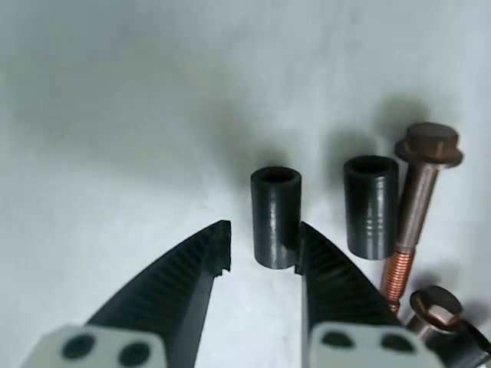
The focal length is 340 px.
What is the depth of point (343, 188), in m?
0.132
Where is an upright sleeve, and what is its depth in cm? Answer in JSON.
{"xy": [276, 208], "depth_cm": 11.7}
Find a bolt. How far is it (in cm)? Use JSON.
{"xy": [414, 202], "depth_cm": 12.1}
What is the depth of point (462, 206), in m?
0.135
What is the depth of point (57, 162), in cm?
12.7
